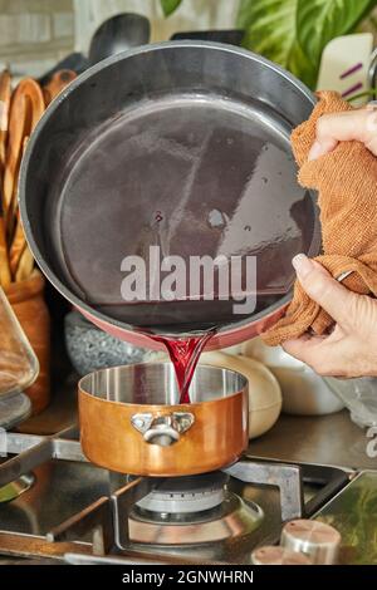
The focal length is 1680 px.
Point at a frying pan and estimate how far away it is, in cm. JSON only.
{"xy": [170, 185], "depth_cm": 158.4}
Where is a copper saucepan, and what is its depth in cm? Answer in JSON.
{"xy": [161, 422], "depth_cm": 141.6}
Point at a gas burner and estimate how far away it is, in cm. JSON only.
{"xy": [196, 521], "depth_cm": 149.8}
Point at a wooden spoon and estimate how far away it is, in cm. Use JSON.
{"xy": [16, 134], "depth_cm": 177.5}
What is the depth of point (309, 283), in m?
1.431
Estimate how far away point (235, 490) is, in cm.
159.1
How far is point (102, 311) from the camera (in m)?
1.528
